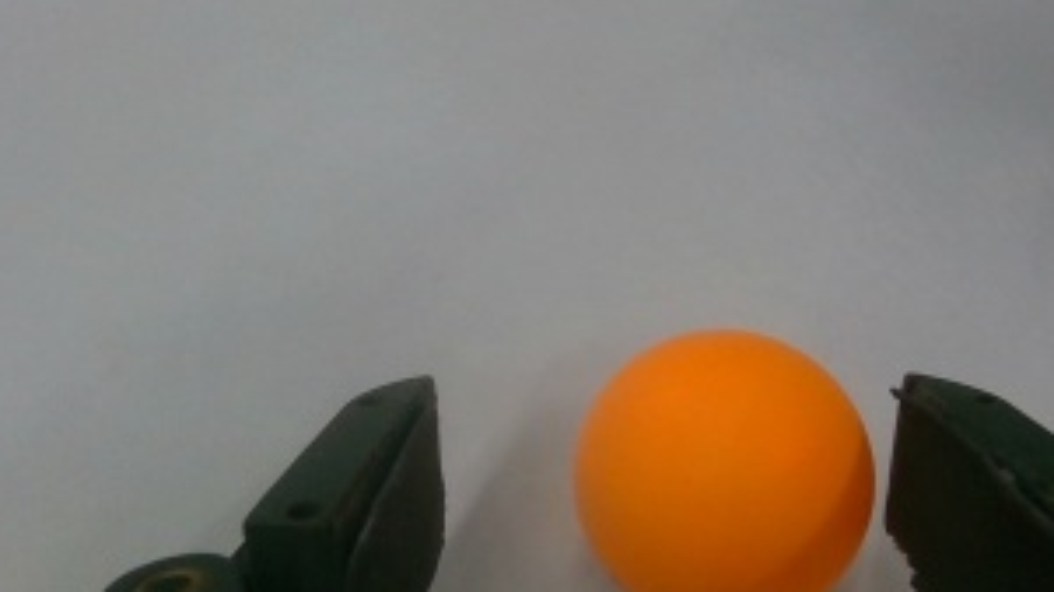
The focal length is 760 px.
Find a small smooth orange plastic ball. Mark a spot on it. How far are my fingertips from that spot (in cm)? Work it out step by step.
Where the fingertips would meet: at (657, 432), depth ≈ 11.4 cm
Small smooth orange plastic ball: at (726, 478), depth ≈ 8.8 cm
Forward = object depth − fingertip depth = 8.8 − 11.4 = -2.6 cm
Right of the fingertips ≈ 0.6 cm
Down from the fingertips ≈ 0.4 cm
Straight-line distance = √(forward² + right² + down²) = √((-2.6)² + 0.6² + 0.4²) = 2.7 cm
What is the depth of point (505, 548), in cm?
11.8
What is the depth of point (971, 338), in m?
0.15
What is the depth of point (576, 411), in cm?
13.4
